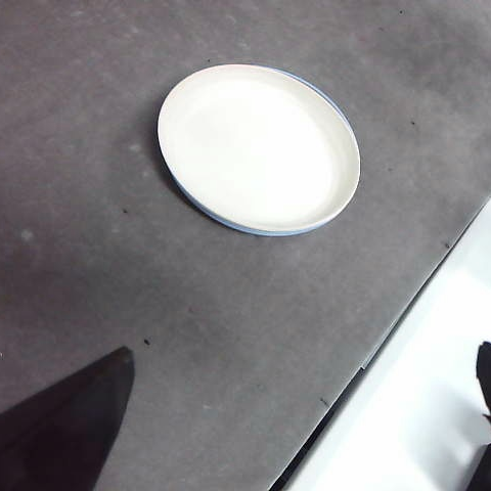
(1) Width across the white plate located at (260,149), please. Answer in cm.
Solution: 20.2
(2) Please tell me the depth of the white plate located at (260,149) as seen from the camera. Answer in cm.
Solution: 48.3
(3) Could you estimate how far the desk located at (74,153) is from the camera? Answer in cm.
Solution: 43.3
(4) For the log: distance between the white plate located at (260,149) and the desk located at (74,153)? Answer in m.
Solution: 0.175
